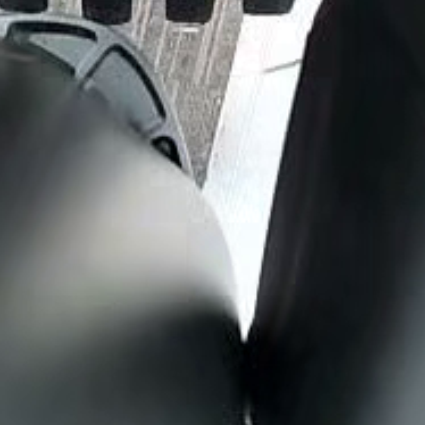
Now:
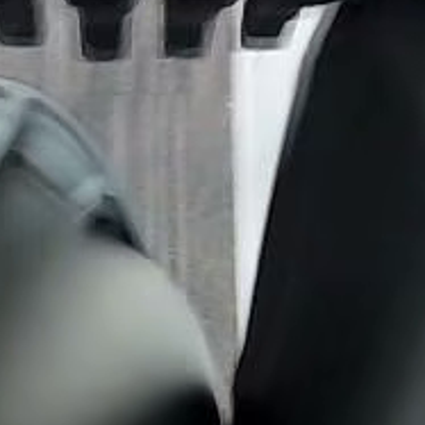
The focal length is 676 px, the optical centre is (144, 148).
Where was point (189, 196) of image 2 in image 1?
hidden
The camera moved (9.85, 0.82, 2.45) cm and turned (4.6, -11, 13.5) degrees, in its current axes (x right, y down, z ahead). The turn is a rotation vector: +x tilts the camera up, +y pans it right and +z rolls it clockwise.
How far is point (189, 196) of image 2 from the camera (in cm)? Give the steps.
Match in image 1: hidden, so can't triangulate
Depth ≈ 58.9 cm
